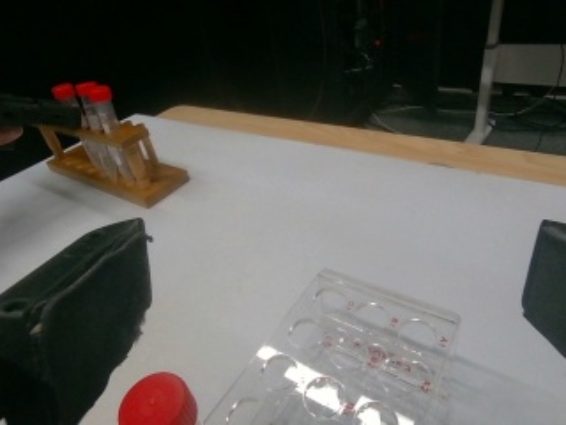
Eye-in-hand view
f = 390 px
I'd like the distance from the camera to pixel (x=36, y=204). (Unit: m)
0.50 metres
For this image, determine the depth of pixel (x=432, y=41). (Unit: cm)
152 centimetres
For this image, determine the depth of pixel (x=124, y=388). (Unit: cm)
26 centimetres
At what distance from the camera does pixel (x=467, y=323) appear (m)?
0.26 metres
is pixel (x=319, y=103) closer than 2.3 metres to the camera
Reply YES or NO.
YES
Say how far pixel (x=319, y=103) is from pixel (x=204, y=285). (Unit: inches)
57 inches
